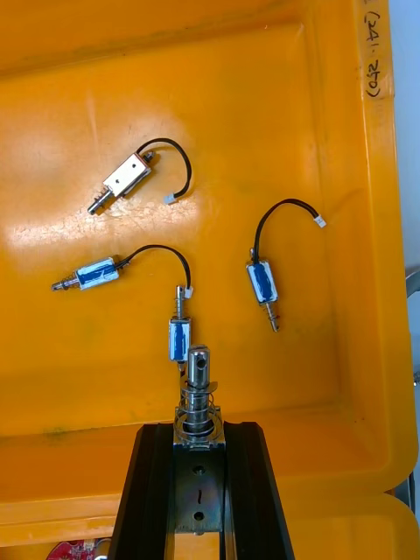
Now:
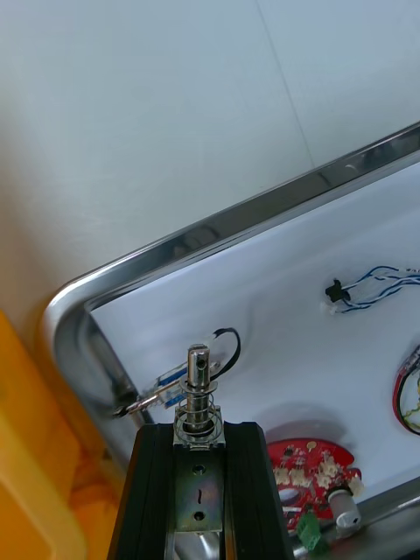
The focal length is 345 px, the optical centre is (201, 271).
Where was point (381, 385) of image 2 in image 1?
out of view
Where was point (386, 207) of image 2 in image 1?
out of view
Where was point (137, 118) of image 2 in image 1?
out of view
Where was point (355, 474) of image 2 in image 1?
out of view
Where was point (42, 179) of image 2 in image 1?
[403, 186]
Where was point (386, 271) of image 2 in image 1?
out of view
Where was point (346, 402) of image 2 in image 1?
out of view
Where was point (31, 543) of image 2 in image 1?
[344, 454]
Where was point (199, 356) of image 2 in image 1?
moved
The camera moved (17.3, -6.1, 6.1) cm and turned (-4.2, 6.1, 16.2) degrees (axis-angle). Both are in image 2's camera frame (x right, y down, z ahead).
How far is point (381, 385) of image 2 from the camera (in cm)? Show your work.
Same point in image 1: out of view, so can't triangulate
Estimated depth ≈ 22.3 cm
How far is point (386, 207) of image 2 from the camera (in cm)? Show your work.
Same point in image 1: out of view, so can't triangulate
Estimated depth ≈ 19.9 cm
